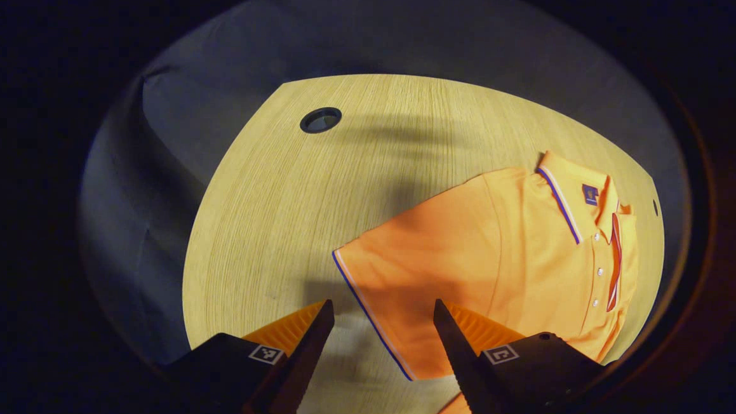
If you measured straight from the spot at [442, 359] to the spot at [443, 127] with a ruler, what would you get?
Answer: approx. 26.4 cm
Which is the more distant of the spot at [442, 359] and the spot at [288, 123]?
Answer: the spot at [288, 123]
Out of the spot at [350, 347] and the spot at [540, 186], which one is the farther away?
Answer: the spot at [540, 186]
